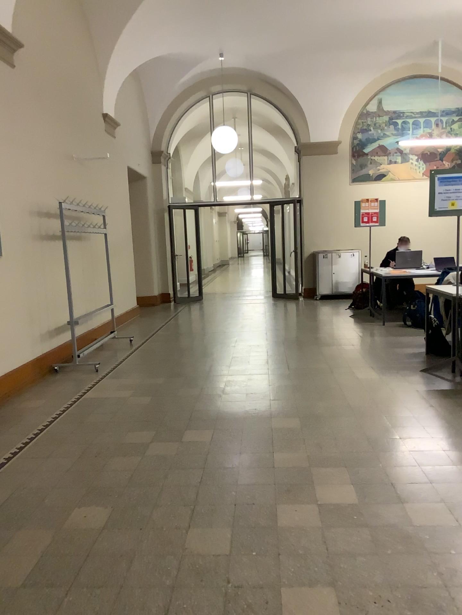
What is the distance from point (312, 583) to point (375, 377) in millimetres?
2832

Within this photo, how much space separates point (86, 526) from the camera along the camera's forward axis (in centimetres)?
235

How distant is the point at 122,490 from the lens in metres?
2.68

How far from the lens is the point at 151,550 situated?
2.15 m

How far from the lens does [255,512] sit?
241 centimetres

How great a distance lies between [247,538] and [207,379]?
8.29 ft

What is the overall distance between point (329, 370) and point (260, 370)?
0.66m

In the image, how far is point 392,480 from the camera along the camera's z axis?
2.66 metres

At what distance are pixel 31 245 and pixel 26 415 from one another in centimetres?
179

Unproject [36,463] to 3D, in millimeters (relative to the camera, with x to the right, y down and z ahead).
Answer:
(-1158, 975, 3051)

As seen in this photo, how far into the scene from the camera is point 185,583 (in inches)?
76.1

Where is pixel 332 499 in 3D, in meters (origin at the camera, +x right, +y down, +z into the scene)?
(0.50, 0.97, 2.49)

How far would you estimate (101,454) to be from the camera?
315 centimetres

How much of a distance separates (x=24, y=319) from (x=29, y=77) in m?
2.37

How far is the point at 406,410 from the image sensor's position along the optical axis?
367cm

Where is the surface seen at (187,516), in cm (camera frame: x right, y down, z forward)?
(-20, 101, 240)

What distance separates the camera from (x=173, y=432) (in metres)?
3.47

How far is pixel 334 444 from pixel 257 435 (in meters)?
0.51
